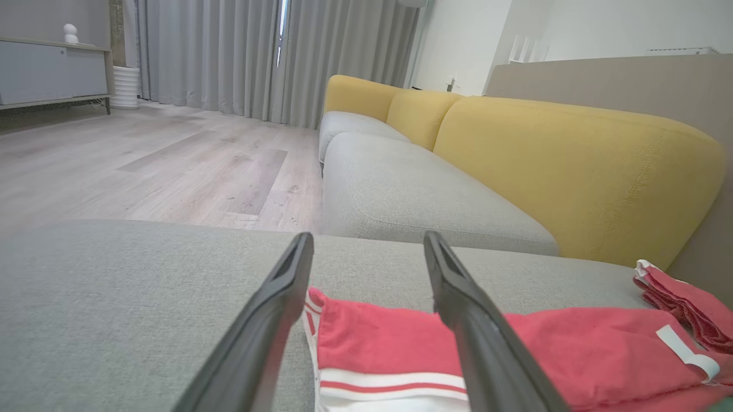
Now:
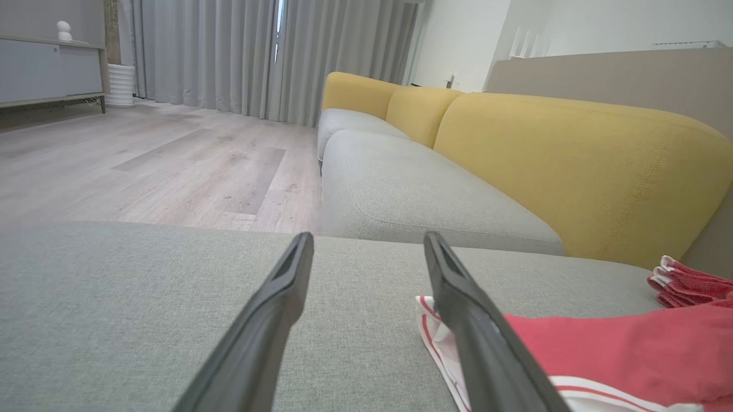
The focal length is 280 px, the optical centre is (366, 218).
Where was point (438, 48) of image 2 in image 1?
[439, 52]
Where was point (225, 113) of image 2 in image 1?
[228, 115]
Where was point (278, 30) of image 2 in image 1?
[281, 33]
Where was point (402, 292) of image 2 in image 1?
[396, 286]
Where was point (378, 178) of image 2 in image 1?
[377, 180]
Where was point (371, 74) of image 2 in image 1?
[372, 77]
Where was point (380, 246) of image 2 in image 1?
[377, 244]
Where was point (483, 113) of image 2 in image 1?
[481, 117]
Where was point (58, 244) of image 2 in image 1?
[77, 239]
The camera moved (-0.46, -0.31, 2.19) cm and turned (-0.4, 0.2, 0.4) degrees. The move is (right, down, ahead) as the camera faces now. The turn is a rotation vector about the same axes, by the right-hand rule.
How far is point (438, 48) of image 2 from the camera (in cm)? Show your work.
Same point in image 1: (439, 52)
Lens distortion: small
Without the rotation = (439, 52) rotated by (0.4, -0.2, -0.4) degrees = (437, 49)
Parallax in x = 437 - 438 = -1 px, too small to triangulate
Estimated depth ≈ 245.8 cm
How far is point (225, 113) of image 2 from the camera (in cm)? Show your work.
Same point in image 1: (228, 115)
Lens distortion: small
Without the rotation = (228, 115) rotated by (0.4, -0.2, -0.4) degrees = (226, 114)
Parallax in x = 226 - 225 = 1 px, too small to triangulate
Estimated depth ≈ 316.8 cm
